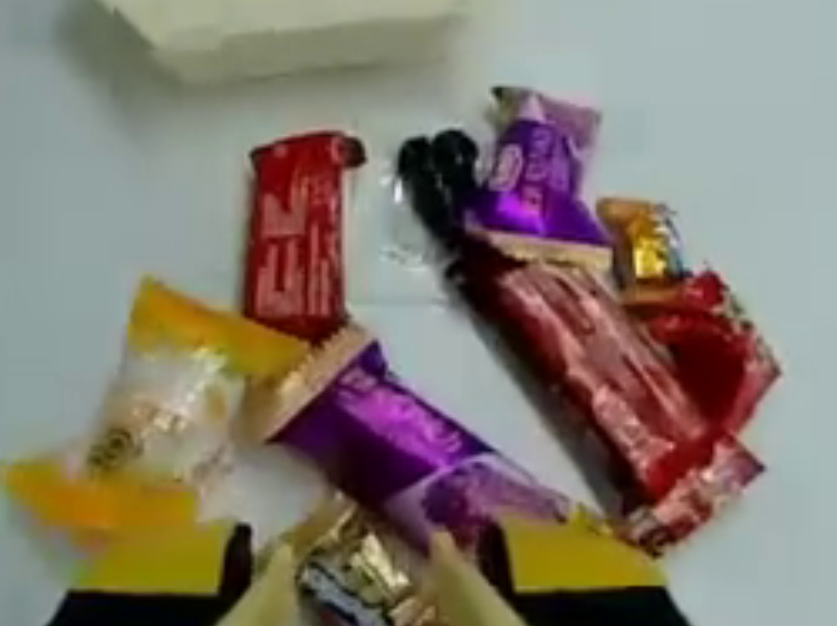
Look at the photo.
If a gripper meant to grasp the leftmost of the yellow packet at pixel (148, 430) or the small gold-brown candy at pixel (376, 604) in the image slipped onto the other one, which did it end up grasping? the small gold-brown candy
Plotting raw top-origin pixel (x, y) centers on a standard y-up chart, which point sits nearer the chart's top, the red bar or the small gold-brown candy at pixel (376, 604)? the small gold-brown candy
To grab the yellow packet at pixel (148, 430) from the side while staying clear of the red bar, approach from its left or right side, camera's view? left
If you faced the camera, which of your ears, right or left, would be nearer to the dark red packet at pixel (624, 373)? left
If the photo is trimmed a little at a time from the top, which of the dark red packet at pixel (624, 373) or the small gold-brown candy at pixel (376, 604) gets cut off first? the dark red packet
